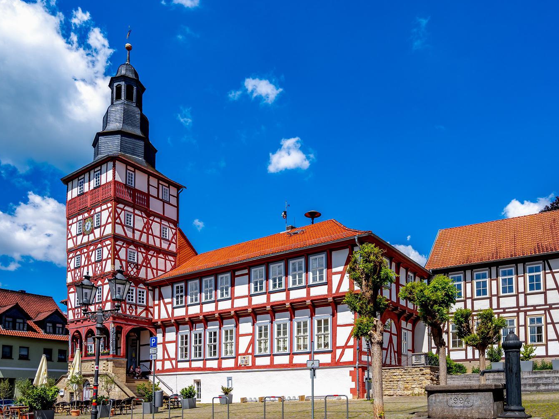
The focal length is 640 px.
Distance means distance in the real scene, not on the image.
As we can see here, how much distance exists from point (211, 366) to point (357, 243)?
12.5 meters

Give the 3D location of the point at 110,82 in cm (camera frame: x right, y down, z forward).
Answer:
(-1263, -947, 4802)

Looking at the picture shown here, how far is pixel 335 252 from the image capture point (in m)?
33.0

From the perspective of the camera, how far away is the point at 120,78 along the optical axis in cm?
4759

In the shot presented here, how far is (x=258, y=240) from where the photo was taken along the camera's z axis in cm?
4129

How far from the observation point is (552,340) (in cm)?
3491

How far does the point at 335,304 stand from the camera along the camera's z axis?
107 ft

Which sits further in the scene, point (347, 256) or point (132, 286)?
point (132, 286)

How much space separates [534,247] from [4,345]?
3889cm

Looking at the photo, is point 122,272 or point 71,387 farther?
point 71,387

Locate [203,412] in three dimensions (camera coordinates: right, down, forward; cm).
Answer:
(-318, 857, 2678)

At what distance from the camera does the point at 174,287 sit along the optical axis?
137 feet

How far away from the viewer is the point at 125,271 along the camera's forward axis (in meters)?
41.0

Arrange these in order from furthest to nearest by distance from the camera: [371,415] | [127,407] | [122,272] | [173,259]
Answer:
[173,259]
[127,407]
[371,415]
[122,272]

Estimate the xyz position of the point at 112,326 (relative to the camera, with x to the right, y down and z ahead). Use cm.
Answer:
(-485, 339, 1855)

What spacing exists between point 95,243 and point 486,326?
26.0 metres

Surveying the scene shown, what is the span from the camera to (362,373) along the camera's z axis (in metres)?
30.9

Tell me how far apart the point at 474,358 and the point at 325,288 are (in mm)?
10886

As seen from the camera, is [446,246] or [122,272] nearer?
[122,272]

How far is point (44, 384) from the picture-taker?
93.3ft

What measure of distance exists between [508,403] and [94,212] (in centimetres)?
3389

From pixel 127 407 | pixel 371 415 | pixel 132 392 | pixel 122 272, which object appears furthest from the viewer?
pixel 132 392

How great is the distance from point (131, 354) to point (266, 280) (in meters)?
13.3
